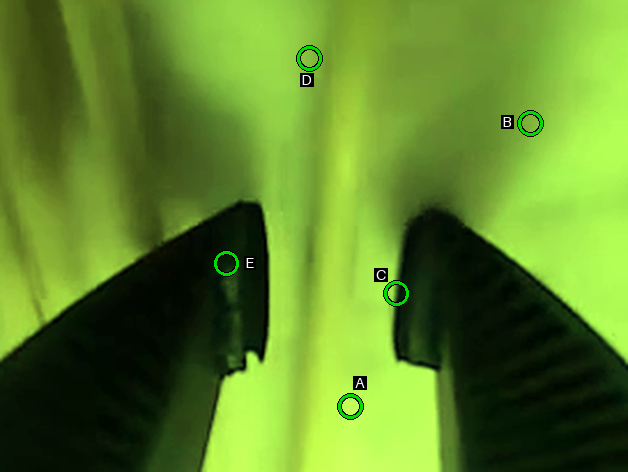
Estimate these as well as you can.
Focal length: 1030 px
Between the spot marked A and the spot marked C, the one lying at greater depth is the spot marked A.
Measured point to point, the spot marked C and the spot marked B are 2.8 cm apart.
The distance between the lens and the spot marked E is 11.9 cm.
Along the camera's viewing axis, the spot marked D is 11.3 cm out.
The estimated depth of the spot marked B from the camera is 11.5 cm.
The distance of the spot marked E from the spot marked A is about 4.2 cm.
